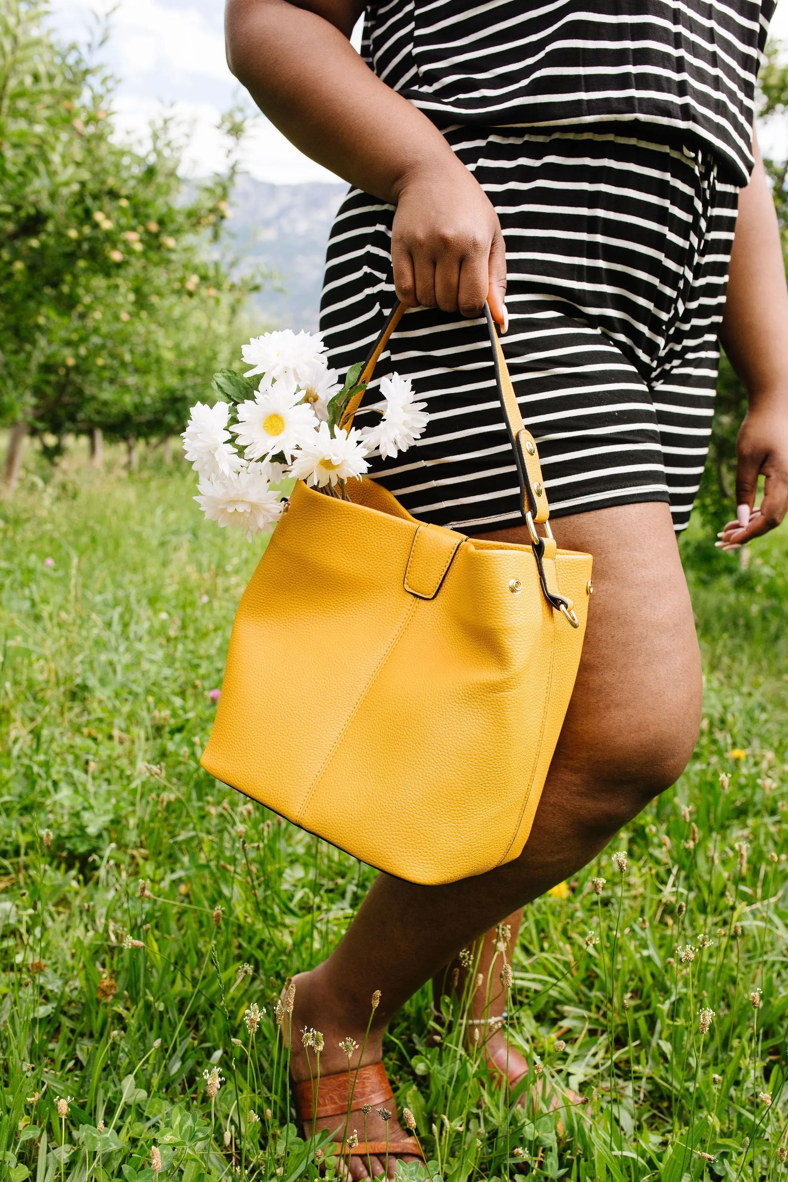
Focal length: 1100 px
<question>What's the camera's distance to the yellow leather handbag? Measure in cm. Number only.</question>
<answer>89.3</answer>
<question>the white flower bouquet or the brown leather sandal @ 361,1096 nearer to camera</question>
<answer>white flower bouquet</answer>
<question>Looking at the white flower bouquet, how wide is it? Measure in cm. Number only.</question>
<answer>19.4</answer>
